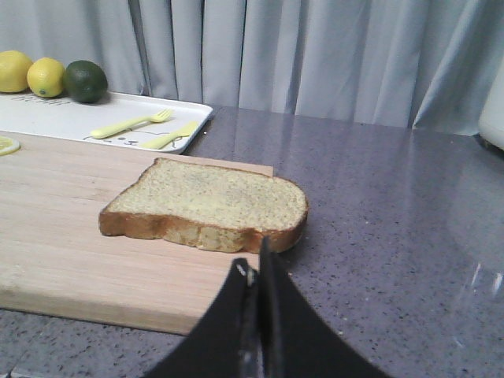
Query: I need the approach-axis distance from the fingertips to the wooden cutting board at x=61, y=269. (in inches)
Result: 4.0
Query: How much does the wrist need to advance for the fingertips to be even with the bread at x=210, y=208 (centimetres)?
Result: 16.3
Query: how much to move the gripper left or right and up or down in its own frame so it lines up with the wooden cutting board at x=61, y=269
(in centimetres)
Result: left by 11.6 / down by 6.2
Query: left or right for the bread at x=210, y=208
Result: left
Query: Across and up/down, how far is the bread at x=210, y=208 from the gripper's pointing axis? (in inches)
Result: left by 1.3 / down by 2.0
